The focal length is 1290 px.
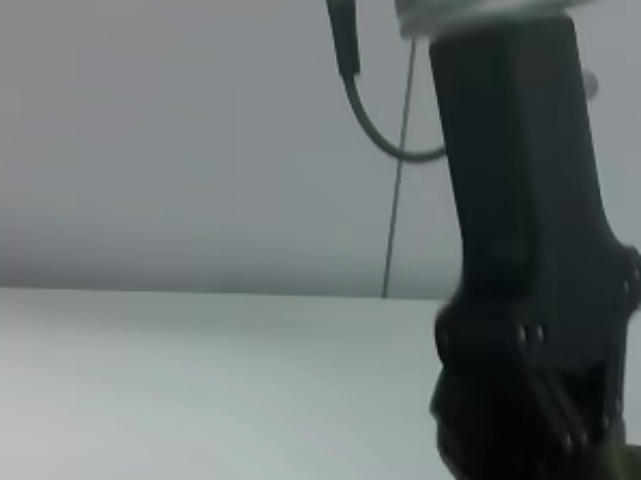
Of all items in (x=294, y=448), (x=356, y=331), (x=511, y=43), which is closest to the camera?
(x=511, y=43)

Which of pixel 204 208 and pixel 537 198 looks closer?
pixel 537 198

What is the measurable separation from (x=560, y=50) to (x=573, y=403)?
123 mm

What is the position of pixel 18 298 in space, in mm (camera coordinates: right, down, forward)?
(-192, 38, 834)

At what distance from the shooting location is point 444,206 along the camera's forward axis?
0.898 meters

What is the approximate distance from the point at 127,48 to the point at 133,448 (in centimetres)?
29.6

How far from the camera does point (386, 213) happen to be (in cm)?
89.3

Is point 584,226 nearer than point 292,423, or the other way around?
point 584,226

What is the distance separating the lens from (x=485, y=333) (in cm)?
45.0

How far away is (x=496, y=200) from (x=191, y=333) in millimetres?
384

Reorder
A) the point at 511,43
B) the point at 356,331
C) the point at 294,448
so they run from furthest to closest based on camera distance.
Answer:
the point at 356,331 → the point at 294,448 → the point at 511,43

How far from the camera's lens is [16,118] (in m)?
0.833

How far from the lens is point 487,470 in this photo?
1.532 ft

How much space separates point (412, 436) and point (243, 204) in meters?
0.255

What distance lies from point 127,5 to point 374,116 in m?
0.173

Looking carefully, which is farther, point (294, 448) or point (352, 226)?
point (352, 226)

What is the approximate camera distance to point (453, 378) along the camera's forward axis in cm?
46.5

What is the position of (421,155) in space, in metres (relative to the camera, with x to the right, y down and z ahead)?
(0.068, -0.057, 0.876)

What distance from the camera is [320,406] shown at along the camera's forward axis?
0.705 metres

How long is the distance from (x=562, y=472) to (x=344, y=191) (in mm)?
452

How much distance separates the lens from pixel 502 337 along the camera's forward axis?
0.445m

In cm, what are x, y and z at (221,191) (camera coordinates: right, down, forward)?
(-6.5, -3.2, 86.9)

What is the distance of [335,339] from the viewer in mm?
810
